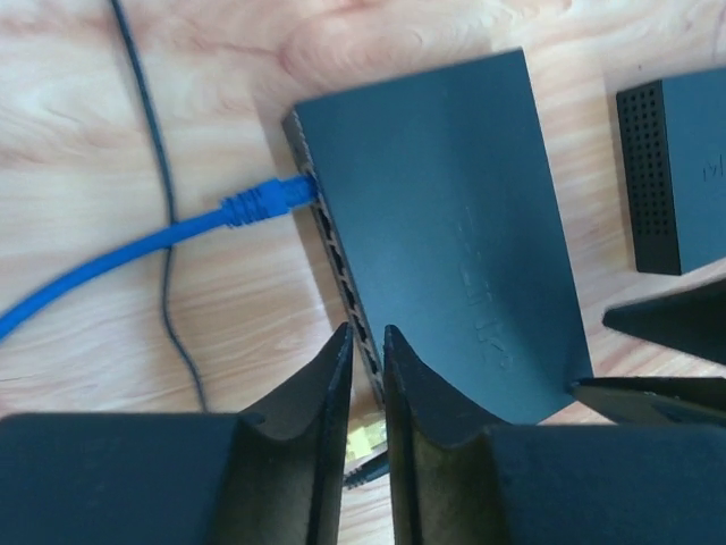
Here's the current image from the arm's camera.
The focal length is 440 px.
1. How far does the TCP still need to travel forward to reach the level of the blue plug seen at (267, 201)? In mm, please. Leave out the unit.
39
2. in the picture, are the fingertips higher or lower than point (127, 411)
Higher.
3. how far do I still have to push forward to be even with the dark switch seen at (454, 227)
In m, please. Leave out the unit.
0.046
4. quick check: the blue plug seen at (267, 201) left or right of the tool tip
left
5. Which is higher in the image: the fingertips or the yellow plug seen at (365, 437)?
The fingertips.
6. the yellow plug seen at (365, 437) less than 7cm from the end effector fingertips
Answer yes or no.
Yes.
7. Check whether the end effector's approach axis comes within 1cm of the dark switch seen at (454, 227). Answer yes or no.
No.
